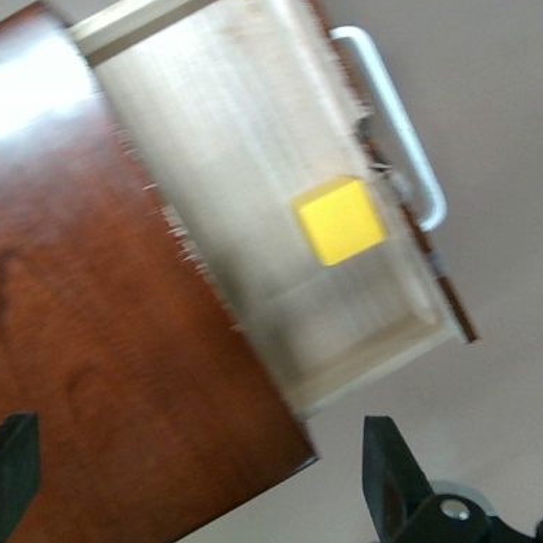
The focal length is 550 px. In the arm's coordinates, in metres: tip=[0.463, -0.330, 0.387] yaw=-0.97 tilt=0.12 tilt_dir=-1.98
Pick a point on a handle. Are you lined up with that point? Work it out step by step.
Handle: at (437, 206)
Spot straight below the gripper: (201, 264)
Offset right in the picture ≈ 0.181 m
Offset up in the picture ≈ 0.020 m
Picture right, in the arm's axes = (cos(yaw), sin(yaw)) = (cos(-0.97), sin(-0.97)) = (0.565, -0.825)
Picture up, in the arm's axes = (-sin(yaw), cos(yaw)) = (0.825, 0.565)
Move = offset right · picture right + offset up · picture up = 0.181 · (0.565, -0.825) + 0.020 · (0.825, 0.565) = (0.119, -0.138) m
New position = tip + move = (0.463, -0.330) + (0.119, -0.138) = (0.582, -0.468) m
Distance to move = √(0.119² + (-0.138)²) = 0.182 m
Lined up (within 0.02 m)? 0.182 ≥ 0.02, so no
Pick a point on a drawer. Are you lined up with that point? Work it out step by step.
Drawer: at (230, 90)
Spot straight below the gripper: (201, 264)
Offset right in the picture ≈ 0.026 m
Offset up in the picture ≈ 0.111 m
Picture right, in the arm's axes = (cos(yaw), sin(yaw)) = (cos(-0.97), sin(-0.97)) = (0.565, -0.825)
Picture up, in the arm's axes = (-sin(yaw), cos(yaw)) = (0.825, 0.565)
Move = offset right · picture right + offset up · picture up = 0.026 · (0.565, -0.825) + 0.111 · (0.825, 0.565) = (0.106, 0.041) m
New position = tip + move = (0.463, -0.330) + (0.106, 0.041) = (0.569, -0.289) m
Distance to move = √(0.106² + 0.041²) = 0.114 m
Lined up (within 0.02 m)? 0.114 ≥ 0.02, so no
